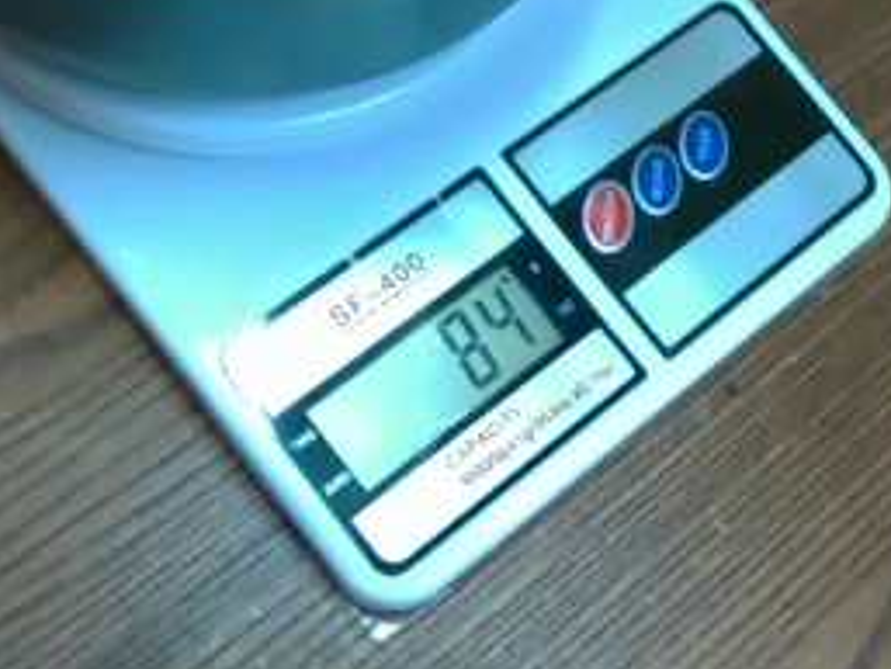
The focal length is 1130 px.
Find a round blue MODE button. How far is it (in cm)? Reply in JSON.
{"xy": [702, 129], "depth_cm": 24.6}
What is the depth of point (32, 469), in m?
0.23
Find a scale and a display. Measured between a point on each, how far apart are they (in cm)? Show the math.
Scale: at (442, 261), depth: about 22.9 cm
Display: at (473, 348), depth: about 22.6 cm
Offset across the image: about 1.9 cm
Depth offset = 22.9 - 22.6 = 0.3 cm
Distance = sqrt(offset across the image^2 + depth offset^2) = sqrt(1.9^2 + 0.3^2) = 1.9 cm
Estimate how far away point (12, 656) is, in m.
0.22
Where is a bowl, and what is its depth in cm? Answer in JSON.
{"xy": [292, 25], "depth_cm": 16.9}
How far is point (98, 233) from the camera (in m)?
0.22
